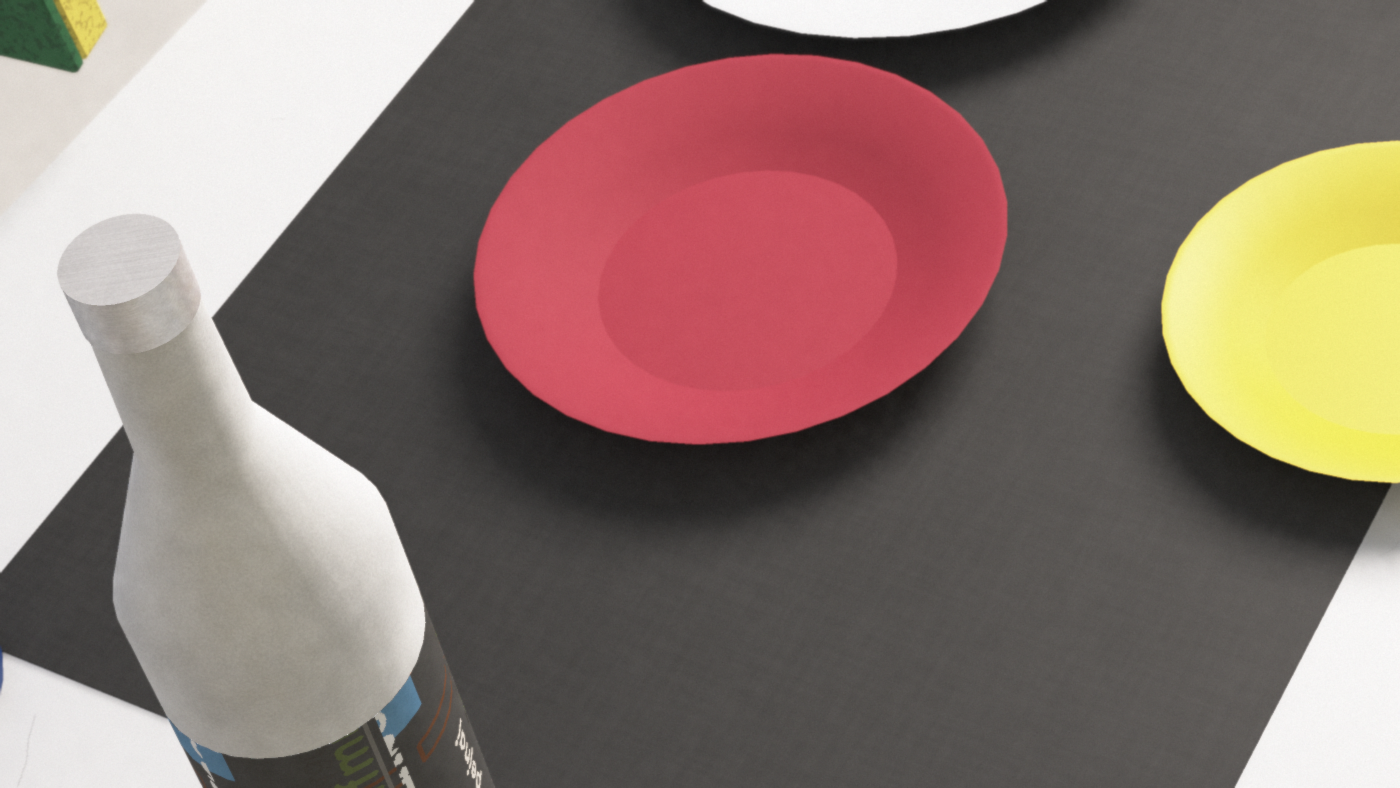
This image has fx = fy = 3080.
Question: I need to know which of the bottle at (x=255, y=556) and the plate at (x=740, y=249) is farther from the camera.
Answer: the plate

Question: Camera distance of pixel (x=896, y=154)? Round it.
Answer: about 1.12 m

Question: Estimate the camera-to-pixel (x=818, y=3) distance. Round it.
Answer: about 1.19 m

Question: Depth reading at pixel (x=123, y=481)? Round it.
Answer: about 1.10 m

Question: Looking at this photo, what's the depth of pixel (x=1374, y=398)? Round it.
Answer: about 1.02 m

